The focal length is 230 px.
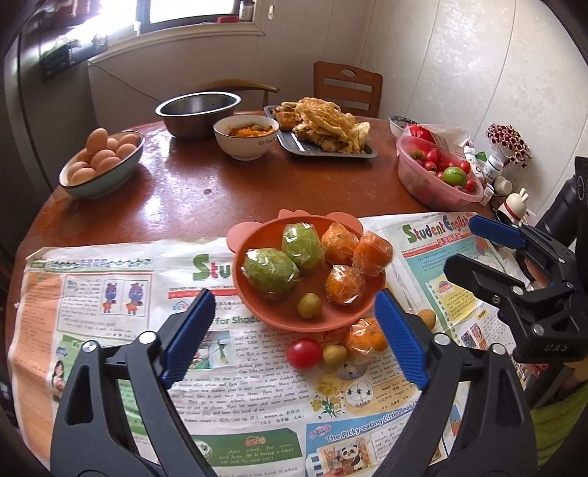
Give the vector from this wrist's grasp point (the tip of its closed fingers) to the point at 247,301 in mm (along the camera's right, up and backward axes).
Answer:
(-39, -21, -51)

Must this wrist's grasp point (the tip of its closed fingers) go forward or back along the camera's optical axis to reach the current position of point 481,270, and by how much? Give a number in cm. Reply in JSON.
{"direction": "back", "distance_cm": 4.1}

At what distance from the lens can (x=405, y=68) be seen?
0.793 m

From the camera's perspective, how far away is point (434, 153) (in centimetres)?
39.2

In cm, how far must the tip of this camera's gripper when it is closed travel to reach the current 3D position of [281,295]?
6.7

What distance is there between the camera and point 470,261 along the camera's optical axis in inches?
3.75

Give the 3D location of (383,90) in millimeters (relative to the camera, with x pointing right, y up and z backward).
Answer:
(492, 790, -990)

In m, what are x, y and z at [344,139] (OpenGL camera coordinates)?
(0.101, 0.189, -0.413)

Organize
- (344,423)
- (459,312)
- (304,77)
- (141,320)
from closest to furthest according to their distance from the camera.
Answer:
(344,423) < (141,320) < (459,312) < (304,77)

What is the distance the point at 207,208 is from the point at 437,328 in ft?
1.072

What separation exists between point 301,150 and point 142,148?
29.7 centimetres

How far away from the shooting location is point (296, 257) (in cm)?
21.2

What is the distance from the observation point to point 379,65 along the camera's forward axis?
3.066 ft

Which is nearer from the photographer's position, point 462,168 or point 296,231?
point 296,231

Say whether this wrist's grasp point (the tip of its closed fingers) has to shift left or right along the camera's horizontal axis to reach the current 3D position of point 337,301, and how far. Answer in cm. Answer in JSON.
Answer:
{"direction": "right", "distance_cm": 4.1}

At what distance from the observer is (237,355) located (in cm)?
17.2

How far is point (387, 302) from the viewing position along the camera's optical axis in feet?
0.331

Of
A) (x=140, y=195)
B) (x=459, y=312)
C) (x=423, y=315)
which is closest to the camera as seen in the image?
(x=423, y=315)

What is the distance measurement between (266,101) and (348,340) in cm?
114.9

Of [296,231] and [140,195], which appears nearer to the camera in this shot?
[296,231]

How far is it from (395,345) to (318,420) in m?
0.121

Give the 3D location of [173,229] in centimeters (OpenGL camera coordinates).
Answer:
(-15.0, 0.7, -25.4)

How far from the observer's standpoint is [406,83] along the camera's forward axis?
0.835 m

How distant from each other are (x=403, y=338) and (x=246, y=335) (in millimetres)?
144

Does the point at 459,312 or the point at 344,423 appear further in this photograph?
the point at 459,312

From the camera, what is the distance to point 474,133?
2.013ft

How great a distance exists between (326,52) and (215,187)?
117.6cm
